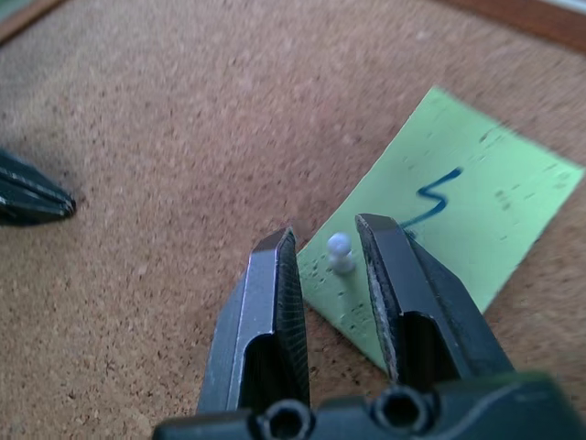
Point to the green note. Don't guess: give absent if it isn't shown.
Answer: (440,238)
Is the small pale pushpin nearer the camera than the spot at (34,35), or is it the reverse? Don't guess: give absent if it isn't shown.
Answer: The small pale pushpin
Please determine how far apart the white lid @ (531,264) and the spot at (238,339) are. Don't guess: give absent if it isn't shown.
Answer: absent
